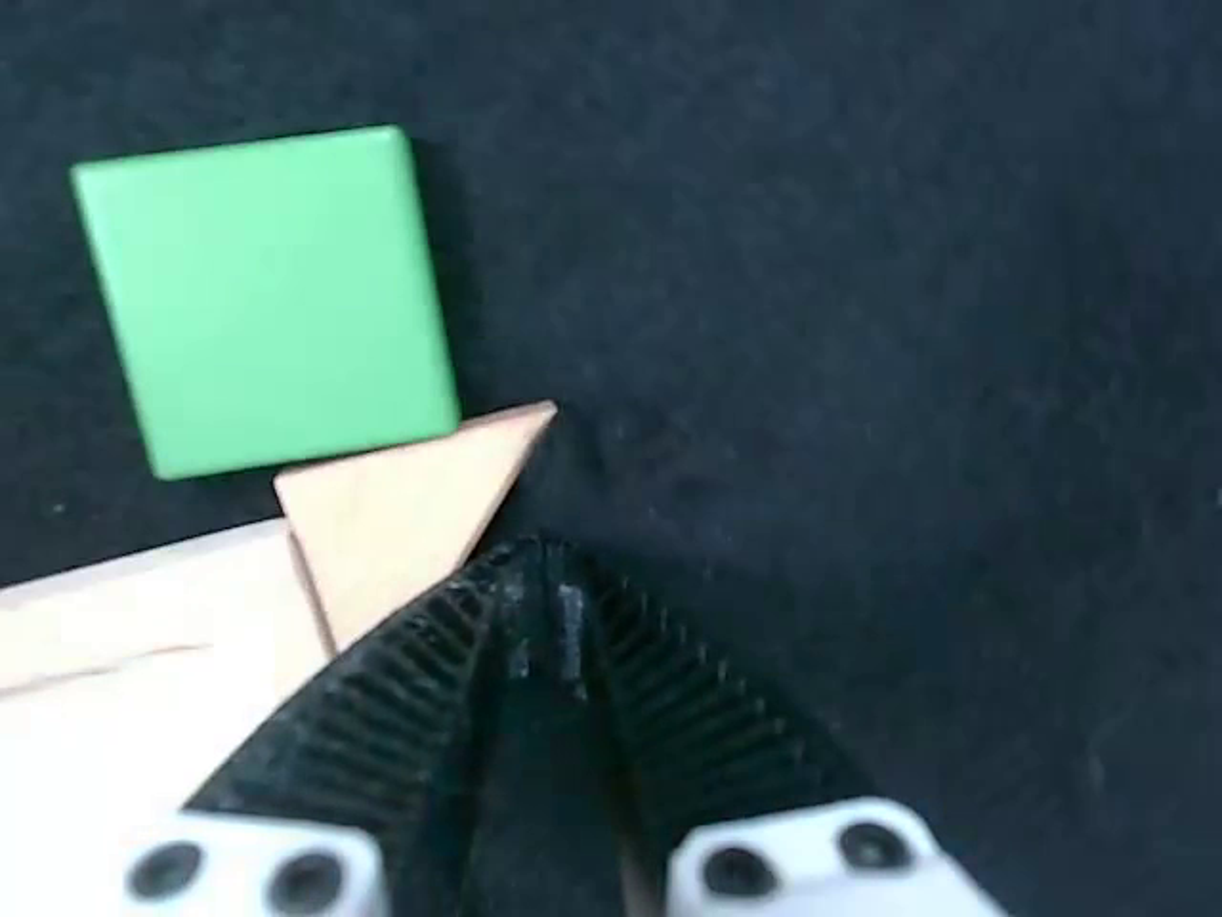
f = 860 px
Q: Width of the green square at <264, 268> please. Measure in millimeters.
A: 42
